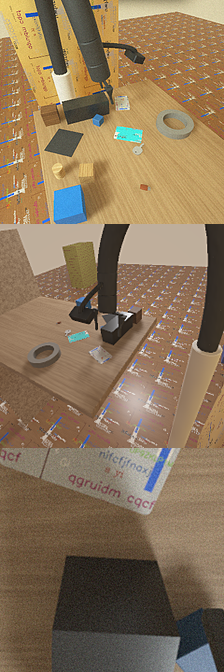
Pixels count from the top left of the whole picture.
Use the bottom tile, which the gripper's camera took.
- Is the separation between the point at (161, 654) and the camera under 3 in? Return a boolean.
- False
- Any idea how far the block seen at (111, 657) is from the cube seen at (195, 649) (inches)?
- approx 2.6 in
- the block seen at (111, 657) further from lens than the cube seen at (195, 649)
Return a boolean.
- False
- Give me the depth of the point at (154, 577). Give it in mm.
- 184 mm.
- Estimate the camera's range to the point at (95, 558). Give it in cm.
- Around 19.6 cm.
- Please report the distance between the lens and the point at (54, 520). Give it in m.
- Approximately 0.185 m.
